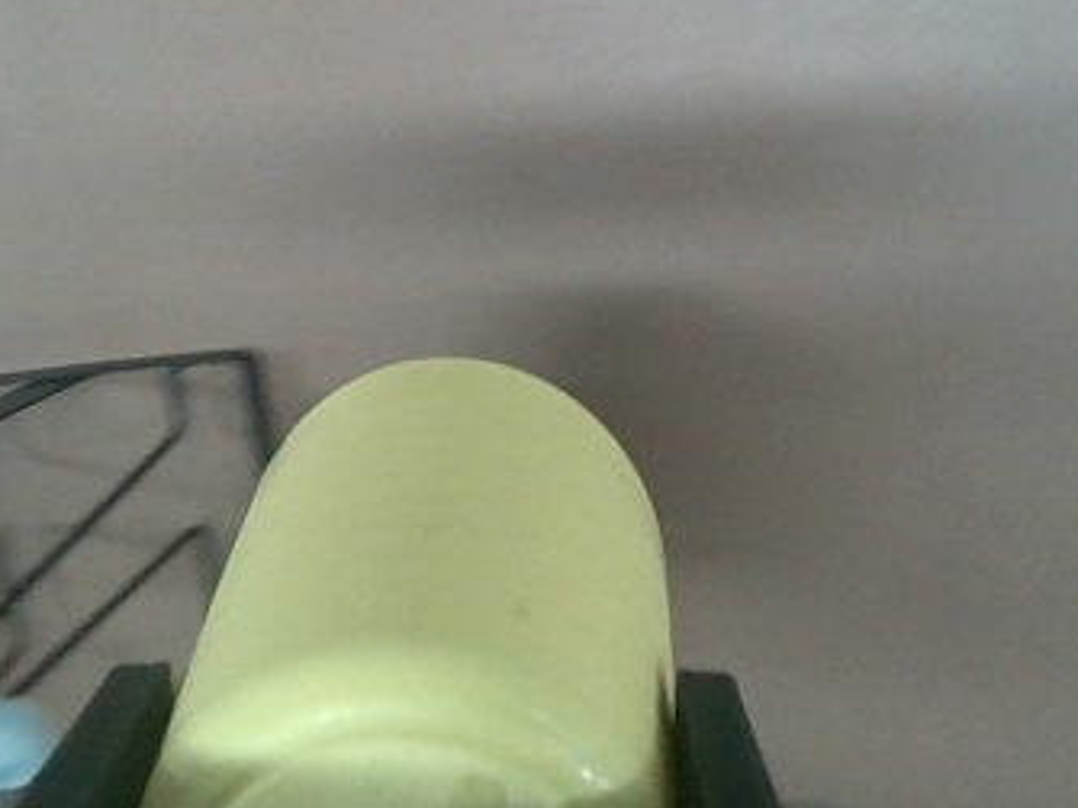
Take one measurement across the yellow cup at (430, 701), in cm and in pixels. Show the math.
Physical size ≈ 5.4 cm
Edge pixels: (178, 701), (667, 701)
Size in pixels = 667 - 178 = 489 px
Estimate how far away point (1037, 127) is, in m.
0.329
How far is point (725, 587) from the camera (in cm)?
37.0
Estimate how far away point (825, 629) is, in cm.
36.6
